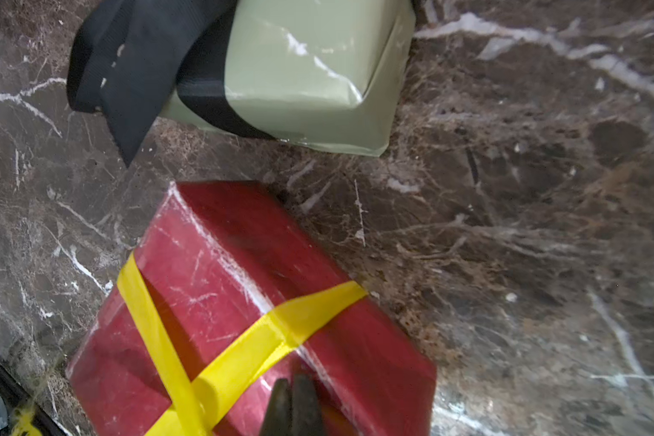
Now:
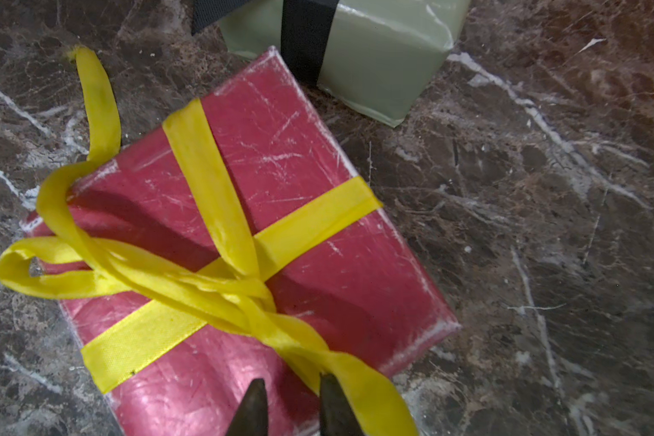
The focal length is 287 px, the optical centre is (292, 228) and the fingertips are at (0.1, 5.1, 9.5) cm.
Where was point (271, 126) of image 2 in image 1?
[187, 268]
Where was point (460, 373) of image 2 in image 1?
out of view
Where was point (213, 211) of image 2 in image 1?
[158, 361]
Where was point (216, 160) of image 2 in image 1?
[152, 311]
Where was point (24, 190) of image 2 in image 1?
[103, 285]
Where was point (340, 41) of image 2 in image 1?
[255, 116]
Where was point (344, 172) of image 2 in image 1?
[255, 309]
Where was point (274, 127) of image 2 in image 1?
[189, 268]
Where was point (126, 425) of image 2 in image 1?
out of view
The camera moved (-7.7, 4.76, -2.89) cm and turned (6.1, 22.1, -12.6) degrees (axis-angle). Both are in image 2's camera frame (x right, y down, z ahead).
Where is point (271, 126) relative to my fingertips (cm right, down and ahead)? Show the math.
Same point in image 1: (187, 268)
Lens distortion: small
Without the rotation = (187, 268) rotated by (-6.1, -22.1, 12.6) degrees = (15, 270)
Disparity in x = 15 - 271 = -256 px
Pixels from centre = 15 - 292 = -277 px
Depth = (focal length * move right - pixels from centre * move ahead) / disparity = (287 * (-7.7) - (-277) * (-2.89)) / (-256) = (-2209.9 - 800.53) / (-256) = -3010.43 / (-256) = 11.8 cm
Right of the camera ~ -0.8 cm
Down from the camera ~ -3.9 cm
Offset = (right, down, depth) - fingertips = (-0.8, -3.9, 11.8) - (0.1, 5.1, 9.5) = (-0.9, -9.0, 2.3) cm
Between the fingers? no
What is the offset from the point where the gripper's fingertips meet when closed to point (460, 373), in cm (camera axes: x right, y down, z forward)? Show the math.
Same point in image 1: out of view, so can't triangulate
Depth ~ 17.6 cm
Right of the camera ~ 10.4 cm
Down from the camera ~ 8.3 cm
Offset = (right, down, depth) - fingertips = (10.4, 8.3, 17.6) - (0.1, 5.1, 9.5) = (10.3, 3.2, 8.1) cm
Between the fingers? no
